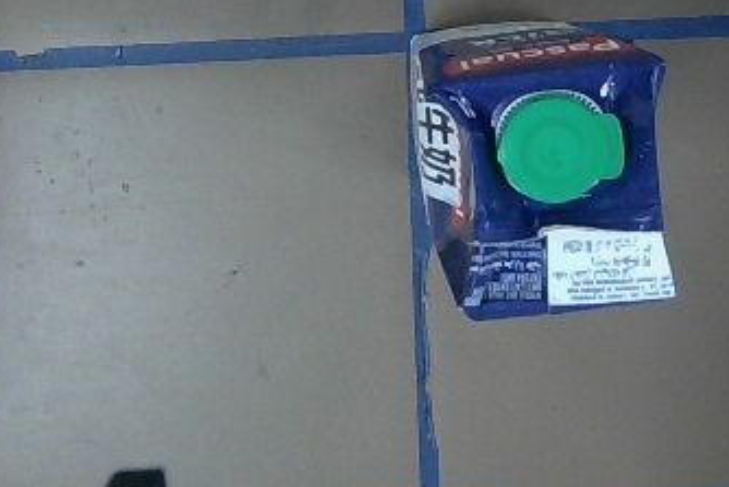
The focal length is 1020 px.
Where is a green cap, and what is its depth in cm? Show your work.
Location: (557, 147)
Endpoints: (498, 147), (623, 147)
Size in the image = 623 − 498 = 125 px
Real size ≈ 3.6 cm
Depth = focal length × real size / size in the image = 1020 × 3.6 / 125 = 29.4 cm
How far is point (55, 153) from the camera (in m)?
0.493
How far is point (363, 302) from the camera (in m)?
0.504
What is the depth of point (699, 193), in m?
0.494
